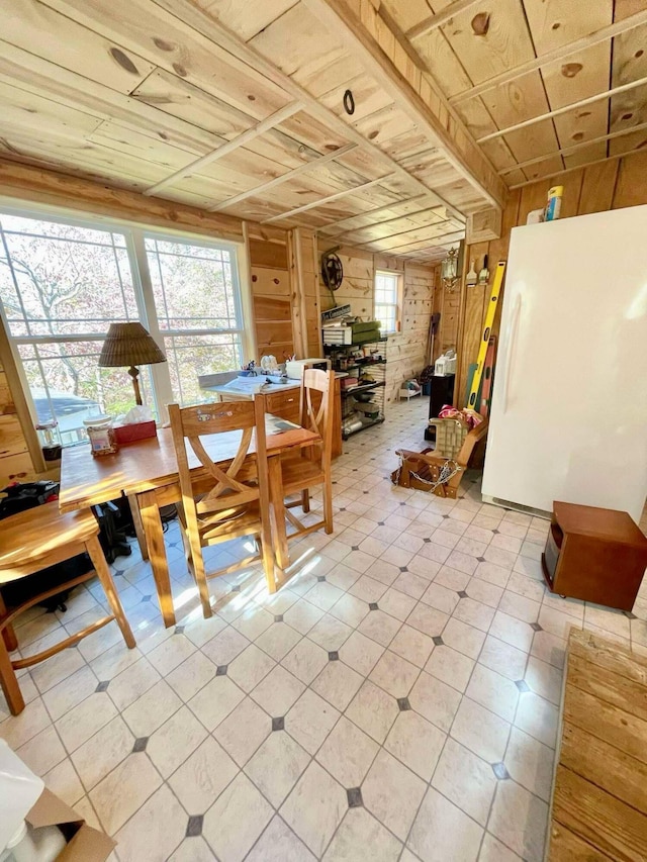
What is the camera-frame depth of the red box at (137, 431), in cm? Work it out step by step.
Opposite edges: (114, 437), (156, 430)
Actual size parallel to the image plane: about 24.5 cm
Size in the image = sqrt((156 - 114)^2 + (437 - 430)^2) = 43 px
Focal length: about 330 px
Distance = focal length * actual size / size in the image = 330 * 24.5 / 43 = 188.0 cm
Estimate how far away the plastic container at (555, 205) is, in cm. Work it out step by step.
Opposite edges: (556, 185), (551, 221)
Actual size parallel to the image plane: about 22.5 cm
Size in the image = sqrt((556 - 551)^2 + (221 - 185)^2) = 36 px
Distance = focal length * actual size / size in the image = 330 * 22.5 / 36 = 206.2 cm
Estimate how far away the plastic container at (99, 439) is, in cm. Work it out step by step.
Opposite edges: (97, 418), (105, 456)
Actual size parallel to the image plane: about 19.8 cm
Size in the image = sqrt((105 - 97)^2 + (456 - 418)^2) = 39 px
Distance = focal length * actual size / size in the image = 330 * 19.8 / 39 = 167.5 cm
